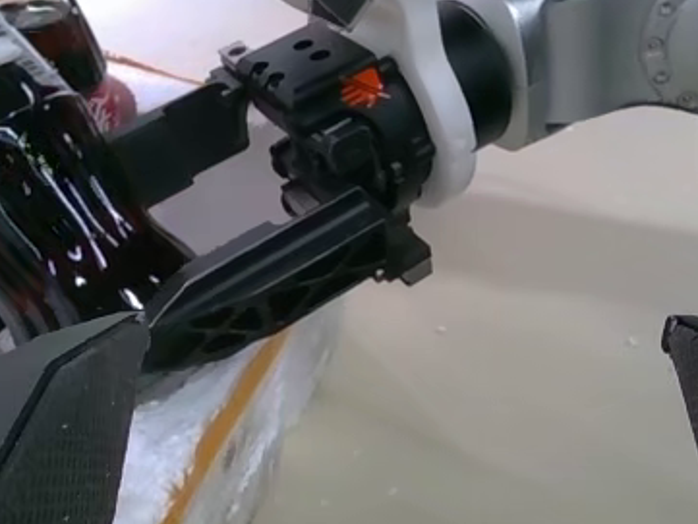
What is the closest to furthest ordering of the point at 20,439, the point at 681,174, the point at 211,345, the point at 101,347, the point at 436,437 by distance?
the point at 20,439 → the point at 101,347 → the point at 211,345 → the point at 436,437 → the point at 681,174

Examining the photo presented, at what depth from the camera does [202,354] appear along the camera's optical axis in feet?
0.622

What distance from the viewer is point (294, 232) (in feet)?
0.616

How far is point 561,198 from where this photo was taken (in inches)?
17.27

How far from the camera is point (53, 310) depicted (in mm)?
196

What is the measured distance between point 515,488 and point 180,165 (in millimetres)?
175

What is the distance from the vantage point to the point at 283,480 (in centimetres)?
29.3

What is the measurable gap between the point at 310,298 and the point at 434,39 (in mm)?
77

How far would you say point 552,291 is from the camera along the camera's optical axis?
1.243ft

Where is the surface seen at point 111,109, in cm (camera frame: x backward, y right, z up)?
(-29.2, -9.1, 5.8)

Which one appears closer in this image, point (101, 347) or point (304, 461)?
point (101, 347)

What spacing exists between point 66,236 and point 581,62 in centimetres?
15.3

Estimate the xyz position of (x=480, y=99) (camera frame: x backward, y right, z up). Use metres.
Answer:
(-0.223, 0.038, 0.047)

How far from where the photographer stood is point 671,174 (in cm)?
46.3

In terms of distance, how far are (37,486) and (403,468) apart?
0.244 meters

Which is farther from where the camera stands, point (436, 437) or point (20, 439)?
point (436, 437)

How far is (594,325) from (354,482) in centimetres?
14.4

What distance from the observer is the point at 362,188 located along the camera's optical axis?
206mm

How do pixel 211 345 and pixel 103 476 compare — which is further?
pixel 211 345

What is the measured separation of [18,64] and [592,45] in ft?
0.517

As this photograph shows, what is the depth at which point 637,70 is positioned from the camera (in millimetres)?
229

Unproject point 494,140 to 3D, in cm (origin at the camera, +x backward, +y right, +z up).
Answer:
(-24.0, 4.5, 3.8)

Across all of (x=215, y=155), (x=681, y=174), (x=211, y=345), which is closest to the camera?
(x=211, y=345)
